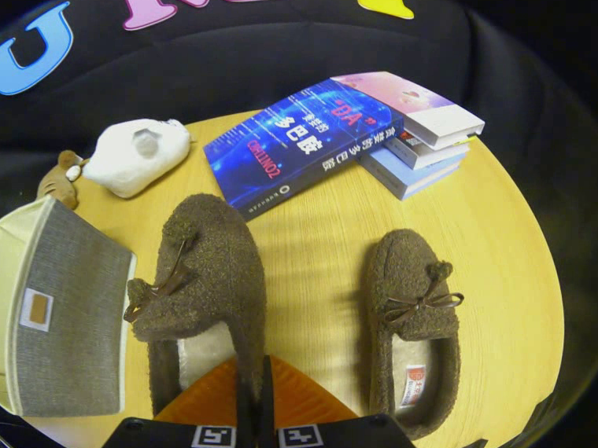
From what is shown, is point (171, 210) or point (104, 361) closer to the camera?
point (104, 361)

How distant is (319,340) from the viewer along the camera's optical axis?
0.805 ft

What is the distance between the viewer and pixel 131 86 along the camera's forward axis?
0.436m

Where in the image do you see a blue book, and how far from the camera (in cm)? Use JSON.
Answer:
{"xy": [298, 141], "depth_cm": 33.5}

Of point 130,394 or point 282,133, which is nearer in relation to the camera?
point 130,394

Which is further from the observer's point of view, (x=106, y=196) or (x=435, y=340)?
(x=106, y=196)

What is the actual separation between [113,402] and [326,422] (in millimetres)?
302

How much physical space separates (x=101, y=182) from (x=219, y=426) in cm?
43.0

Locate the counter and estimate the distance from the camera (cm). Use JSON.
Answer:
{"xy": [314, 255], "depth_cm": 30.5}

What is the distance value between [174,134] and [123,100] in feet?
0.988

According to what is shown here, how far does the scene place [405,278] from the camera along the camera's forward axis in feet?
0.672

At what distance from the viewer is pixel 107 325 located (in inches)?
8.64

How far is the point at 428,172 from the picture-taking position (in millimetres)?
335

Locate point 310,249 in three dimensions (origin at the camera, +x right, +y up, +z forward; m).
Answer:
(0.014, -0.035, 0.310)

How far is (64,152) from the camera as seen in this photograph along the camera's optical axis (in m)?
0.431

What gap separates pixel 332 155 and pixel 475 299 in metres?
0.273

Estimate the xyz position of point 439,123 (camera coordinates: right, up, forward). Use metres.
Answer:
(0.215, 0.179, 0.317)

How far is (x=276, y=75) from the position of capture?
1.720 feet

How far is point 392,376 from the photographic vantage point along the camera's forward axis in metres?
0.163

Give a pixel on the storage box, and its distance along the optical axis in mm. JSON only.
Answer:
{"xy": [50, 312], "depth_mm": 140}

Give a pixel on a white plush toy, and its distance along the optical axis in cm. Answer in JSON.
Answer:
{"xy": [137, 156], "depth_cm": 33.2}
